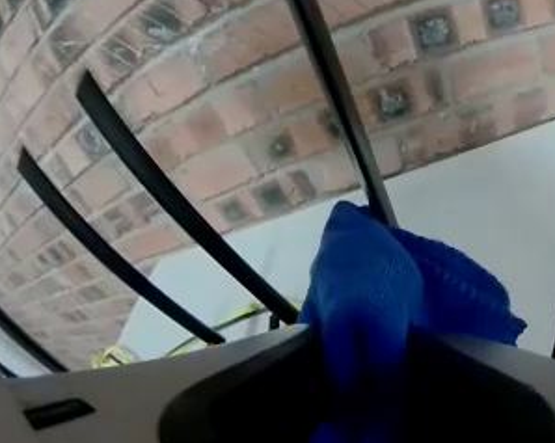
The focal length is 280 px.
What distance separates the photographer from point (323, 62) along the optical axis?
89 mm

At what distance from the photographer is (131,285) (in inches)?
8.08

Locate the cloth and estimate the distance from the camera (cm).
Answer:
(379, 285), 9.4 cm

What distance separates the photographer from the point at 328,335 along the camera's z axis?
9.3 centimetres

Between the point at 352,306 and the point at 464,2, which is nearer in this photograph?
the point at 352,306

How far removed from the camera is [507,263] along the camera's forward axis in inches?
6.74

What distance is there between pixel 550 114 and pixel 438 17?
19.9cm

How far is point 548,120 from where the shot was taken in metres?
0.228

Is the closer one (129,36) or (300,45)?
(300,45)

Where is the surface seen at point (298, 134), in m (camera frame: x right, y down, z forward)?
(0.022, -0.101, 0.323)

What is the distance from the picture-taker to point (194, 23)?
26.4 centimetres

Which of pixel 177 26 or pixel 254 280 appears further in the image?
pixel 177 26

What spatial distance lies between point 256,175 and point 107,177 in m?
0.244

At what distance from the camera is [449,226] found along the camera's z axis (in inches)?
9.09

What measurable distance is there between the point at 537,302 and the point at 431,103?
0.231m

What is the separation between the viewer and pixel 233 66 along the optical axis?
286 millimetres

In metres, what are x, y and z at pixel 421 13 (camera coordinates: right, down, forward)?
(0.130, -0.205, 0.205)

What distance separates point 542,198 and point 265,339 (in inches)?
10.37
